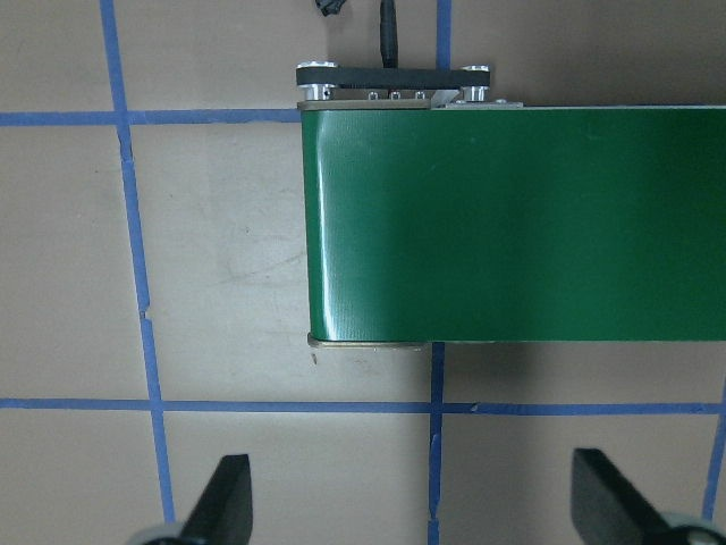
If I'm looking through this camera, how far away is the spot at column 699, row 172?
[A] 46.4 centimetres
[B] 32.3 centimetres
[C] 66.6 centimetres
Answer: [B]
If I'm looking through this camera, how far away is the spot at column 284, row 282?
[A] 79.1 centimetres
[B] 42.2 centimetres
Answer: [B]
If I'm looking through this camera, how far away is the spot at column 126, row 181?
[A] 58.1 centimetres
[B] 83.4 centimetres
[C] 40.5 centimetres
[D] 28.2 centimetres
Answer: [C]
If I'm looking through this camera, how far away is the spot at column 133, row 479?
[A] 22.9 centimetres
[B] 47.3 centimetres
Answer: [B]
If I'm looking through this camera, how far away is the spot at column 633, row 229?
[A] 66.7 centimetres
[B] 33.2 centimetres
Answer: [B]
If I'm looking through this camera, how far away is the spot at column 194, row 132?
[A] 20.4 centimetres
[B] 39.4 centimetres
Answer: [B]
